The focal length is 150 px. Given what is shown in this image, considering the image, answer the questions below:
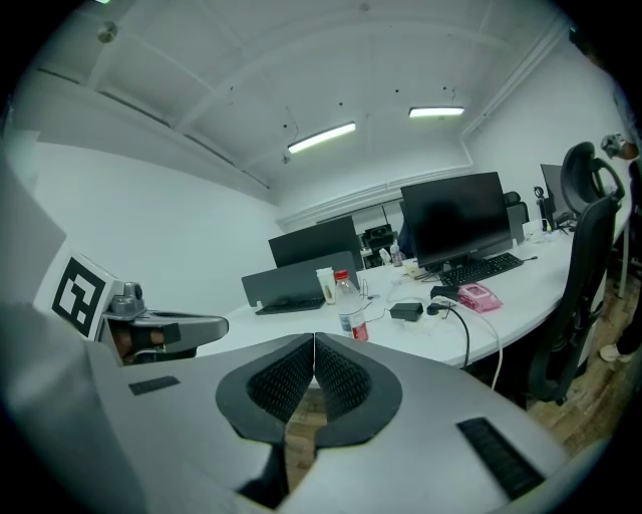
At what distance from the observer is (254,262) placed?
237.3cm

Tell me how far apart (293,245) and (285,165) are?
2932mm

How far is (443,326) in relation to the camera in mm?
328

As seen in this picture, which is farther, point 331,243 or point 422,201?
point 331,243

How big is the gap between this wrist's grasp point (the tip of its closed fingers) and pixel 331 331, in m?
0.46

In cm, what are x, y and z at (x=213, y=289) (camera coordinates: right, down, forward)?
(-125.0, 37.7, 157.3)

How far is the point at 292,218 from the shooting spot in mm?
3396

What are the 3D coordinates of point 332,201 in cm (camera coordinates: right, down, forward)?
(30.4, -122.9, 316.8)

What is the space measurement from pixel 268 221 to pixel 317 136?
1.85m

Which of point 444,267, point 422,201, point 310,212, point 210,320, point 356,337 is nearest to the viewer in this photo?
point 210,320

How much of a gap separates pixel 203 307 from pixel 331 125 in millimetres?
3436

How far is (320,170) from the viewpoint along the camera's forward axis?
324.4cm

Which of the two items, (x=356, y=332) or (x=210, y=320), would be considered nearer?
(x=210, y=320)

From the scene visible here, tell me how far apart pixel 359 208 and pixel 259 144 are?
2505 millimetres

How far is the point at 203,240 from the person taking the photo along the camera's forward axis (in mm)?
1595

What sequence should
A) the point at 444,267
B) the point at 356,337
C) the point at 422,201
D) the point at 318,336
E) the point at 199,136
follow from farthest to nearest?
1. the point at 199,136
2. the point at 444,267
3. the point at 422,201
4. the point at 356,337
5. the point at 318,336

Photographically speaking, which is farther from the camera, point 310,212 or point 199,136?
point 310,212

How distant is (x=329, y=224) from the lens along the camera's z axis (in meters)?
0.93

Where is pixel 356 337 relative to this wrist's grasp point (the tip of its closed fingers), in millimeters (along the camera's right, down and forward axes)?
(99, 141, 231)

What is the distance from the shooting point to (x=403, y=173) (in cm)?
282.0

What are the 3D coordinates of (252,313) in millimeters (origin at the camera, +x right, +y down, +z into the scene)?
(-449, 379, 948)

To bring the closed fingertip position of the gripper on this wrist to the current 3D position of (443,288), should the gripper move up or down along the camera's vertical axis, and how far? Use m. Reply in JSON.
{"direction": "down", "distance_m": 0.047}

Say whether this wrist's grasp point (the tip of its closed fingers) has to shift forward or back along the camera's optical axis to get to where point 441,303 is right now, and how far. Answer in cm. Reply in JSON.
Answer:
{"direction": "forward", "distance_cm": 26.6}

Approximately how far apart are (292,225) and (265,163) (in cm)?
154.8

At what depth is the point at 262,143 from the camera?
2.28m

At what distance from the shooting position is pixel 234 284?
188.8 centimetres

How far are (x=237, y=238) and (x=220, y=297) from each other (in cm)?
93.8
